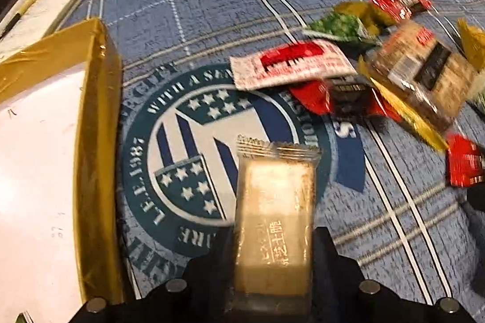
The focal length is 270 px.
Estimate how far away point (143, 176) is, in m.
0.137
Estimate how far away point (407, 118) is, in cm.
14.5
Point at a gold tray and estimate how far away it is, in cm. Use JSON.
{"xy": [97, 150], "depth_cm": 11.4}
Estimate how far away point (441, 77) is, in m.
0.147
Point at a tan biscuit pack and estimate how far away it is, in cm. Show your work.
Pixel: (274, 225)
Endpoints: (234, 225), (312, 231)
Span in the image = √((312 − 234)² + (231 − 225)²) = 78 px
True span ≈ 3.3 cm
Depth = focal length × true span ÷ span in the image = 270 × 3.3 ÷ 78 = 11.4 cm
